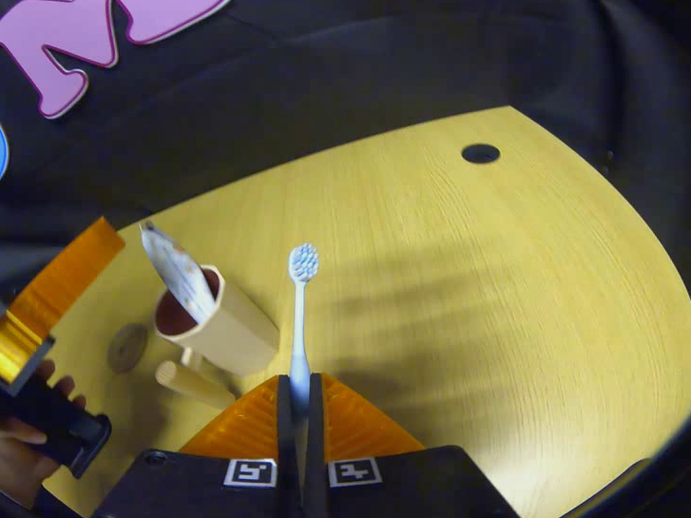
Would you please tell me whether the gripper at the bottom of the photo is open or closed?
Closed on an object.
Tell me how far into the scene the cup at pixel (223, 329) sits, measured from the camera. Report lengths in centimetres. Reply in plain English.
The scene depth at the cup at pixel (223, 329) is 20.6 centimetres.
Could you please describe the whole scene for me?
A gripper with orange fingers holds a toothbrush above a light wooden table, with dark fabric behind it. A cup lies on its side on the left with a toothpaste-like tube sticking out of it. Another orange-fingered gripper, held by a hand, is visible at the left edge.
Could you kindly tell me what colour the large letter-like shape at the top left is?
The letter-like shape is pink.
